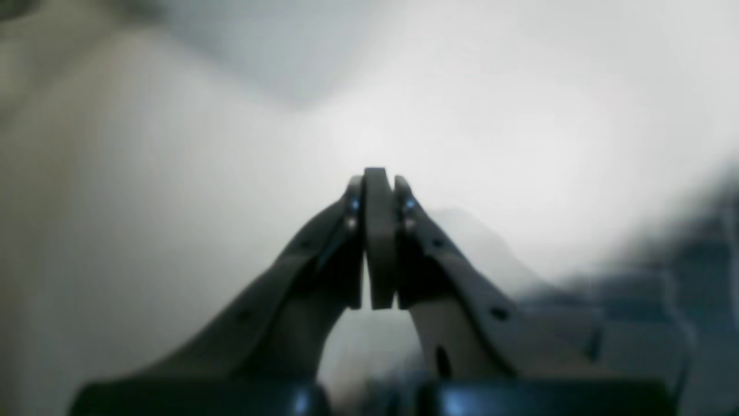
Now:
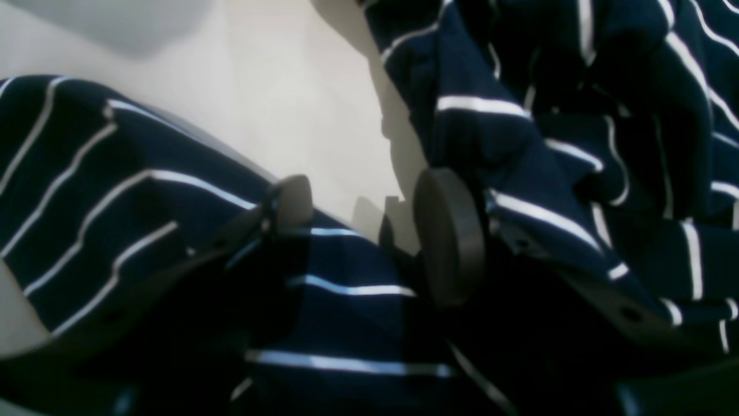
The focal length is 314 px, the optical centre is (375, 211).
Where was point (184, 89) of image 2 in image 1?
[311, 150]
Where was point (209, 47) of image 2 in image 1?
[335, 113]
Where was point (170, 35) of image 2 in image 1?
[304, 104]
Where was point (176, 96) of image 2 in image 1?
[304, 156]
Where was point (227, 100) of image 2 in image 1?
[346, 160]
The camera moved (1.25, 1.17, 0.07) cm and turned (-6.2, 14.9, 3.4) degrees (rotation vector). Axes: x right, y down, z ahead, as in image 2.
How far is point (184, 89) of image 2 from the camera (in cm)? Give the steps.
Match in image 1: (311, 150)
Lens distortion: small
Corrected for the turn = (311, 150) rotated by (6.2, -14.9, -3.4) degrees = (210, 113)
Shift in x = 210 - 184 = 26 px
Pixels from centre = 210 - 375 = -165 px
Depth = (focal length * move right - pixels from centre * move ahead) / shift = (314 * 1.25 - (-165) * 0.07) / 26 = (392.5 - (-11.55)) / 26 = 404.05 / 26 = 15.5 cm
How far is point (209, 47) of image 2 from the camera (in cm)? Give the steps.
Match in image 1: (335, 113)
Lens distortion: small
Corrected for the turn = (335, 113) rotated by (6.2, -14.9, -3.4) degrees = (236, 70)
Shift in x = 236 - 209 = 27 px
Pixels from centre = 236 - 375 = -139 px
Depth = (focal length * move right - pixels from centre * move ahead) / shift = (314 * 1.25 - (-139) * 0.07) / 27 = (392.5 - (-9.73)) / 27 = 402.23 / 27 = 14.9 cm
